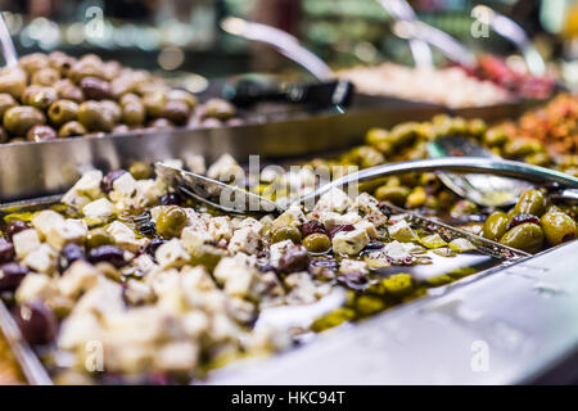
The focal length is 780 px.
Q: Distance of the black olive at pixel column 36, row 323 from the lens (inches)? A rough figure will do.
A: 12in.
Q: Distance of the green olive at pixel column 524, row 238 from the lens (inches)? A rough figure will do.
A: 17in.
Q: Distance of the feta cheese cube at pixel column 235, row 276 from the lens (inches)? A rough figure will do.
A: 13in.
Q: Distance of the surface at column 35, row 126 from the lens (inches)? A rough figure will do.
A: 21in.
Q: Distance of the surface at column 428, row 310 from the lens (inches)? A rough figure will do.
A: 12in.
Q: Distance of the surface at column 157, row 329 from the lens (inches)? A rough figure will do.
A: 11in.
